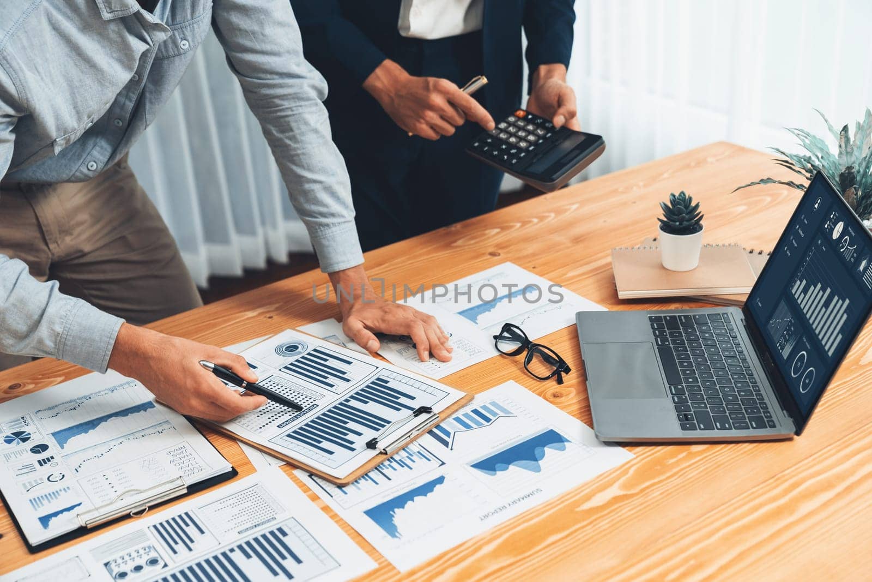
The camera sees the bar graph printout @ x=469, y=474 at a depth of 127 centimeters.
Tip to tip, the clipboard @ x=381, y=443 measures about 28 centimeters.
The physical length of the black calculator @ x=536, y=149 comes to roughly 18 centimeters.
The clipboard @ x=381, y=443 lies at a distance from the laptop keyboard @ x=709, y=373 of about 37 centimeters.
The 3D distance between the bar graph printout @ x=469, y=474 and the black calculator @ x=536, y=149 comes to 61 centimeters.
